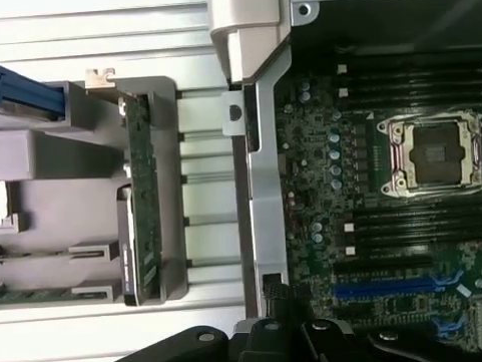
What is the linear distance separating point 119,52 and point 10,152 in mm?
177

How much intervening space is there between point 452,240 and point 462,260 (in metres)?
0.021

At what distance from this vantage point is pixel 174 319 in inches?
14.95

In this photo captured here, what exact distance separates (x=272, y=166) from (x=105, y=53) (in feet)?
0.796

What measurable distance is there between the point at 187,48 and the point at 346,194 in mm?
201

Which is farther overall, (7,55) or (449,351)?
(7,55)

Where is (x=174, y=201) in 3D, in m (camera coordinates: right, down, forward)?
(-0.061, 0.019, 0.371)

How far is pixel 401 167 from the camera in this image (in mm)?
343

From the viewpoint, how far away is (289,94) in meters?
0.349

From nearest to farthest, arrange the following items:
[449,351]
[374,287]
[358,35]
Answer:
[449,351], [358,35], [374,287]

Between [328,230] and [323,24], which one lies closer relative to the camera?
[323,24]

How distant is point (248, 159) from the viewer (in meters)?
0.224

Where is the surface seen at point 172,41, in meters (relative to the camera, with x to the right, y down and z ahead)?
(-0.063, -0.131, 0.373)

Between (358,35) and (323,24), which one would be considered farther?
(358,35)

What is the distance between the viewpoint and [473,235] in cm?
34.3

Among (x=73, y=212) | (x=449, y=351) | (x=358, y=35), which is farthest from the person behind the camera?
(x=73, y=212)

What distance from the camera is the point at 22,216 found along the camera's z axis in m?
0.372

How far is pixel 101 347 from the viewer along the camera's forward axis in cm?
38.4

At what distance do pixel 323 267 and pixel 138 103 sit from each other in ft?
0.693

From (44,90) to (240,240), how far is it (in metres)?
0.199

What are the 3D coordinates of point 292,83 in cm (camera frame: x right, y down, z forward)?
(4.6, -8.7, 34.9)

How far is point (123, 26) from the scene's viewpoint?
37.5 cm

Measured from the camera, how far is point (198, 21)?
371 millimetres
